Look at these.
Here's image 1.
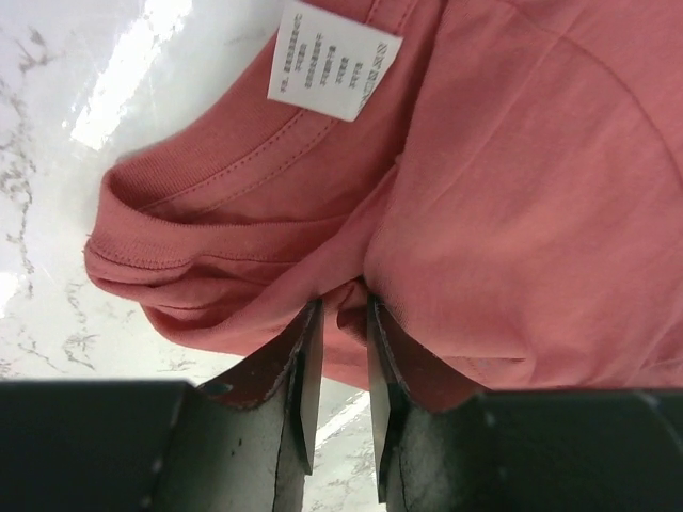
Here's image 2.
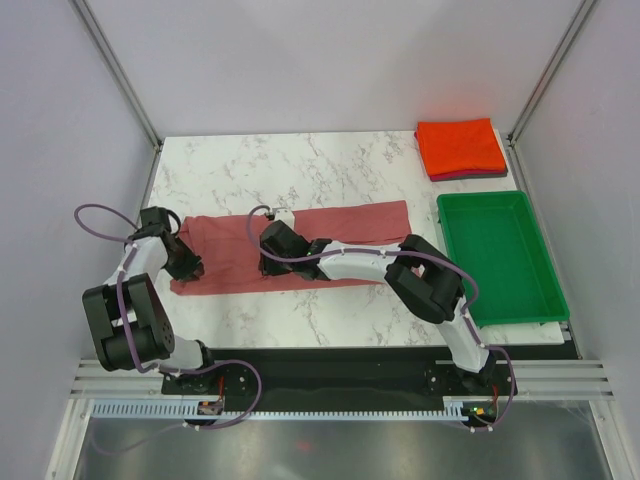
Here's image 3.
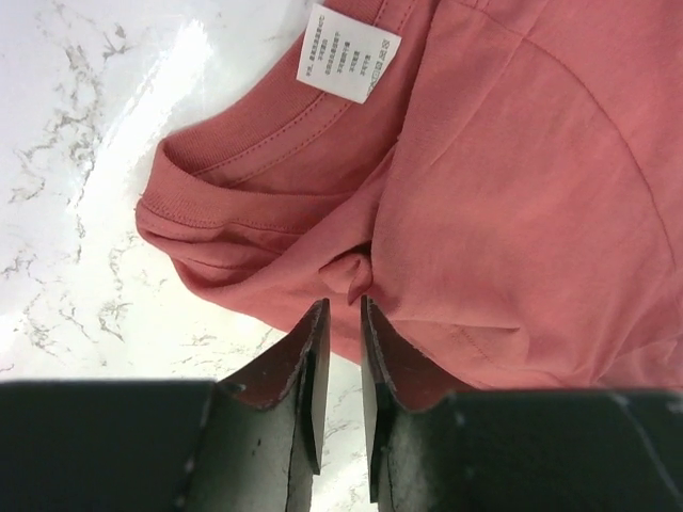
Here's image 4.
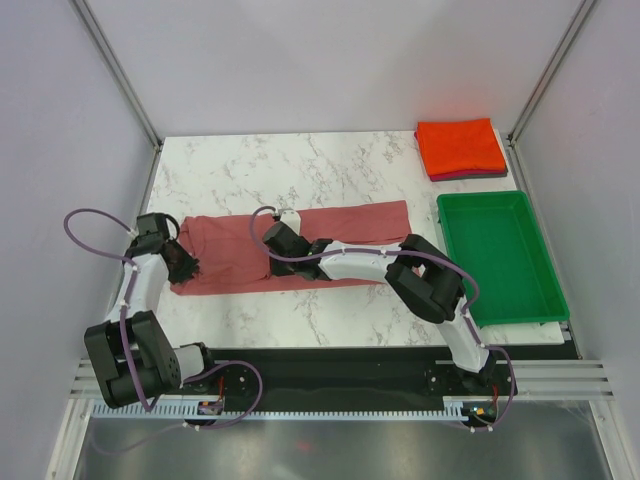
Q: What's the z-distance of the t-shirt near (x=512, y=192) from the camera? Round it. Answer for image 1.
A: 0.15m
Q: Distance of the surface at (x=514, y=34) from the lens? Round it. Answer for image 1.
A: 0.12m
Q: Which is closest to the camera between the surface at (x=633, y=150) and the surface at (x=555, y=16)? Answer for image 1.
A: The surface at (x=555, y=16)
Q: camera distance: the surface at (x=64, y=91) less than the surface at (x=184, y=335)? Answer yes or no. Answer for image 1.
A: Yes
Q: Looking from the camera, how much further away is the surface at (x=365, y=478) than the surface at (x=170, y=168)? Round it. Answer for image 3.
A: 0.13m
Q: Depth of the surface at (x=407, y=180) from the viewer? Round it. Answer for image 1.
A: 0.13m
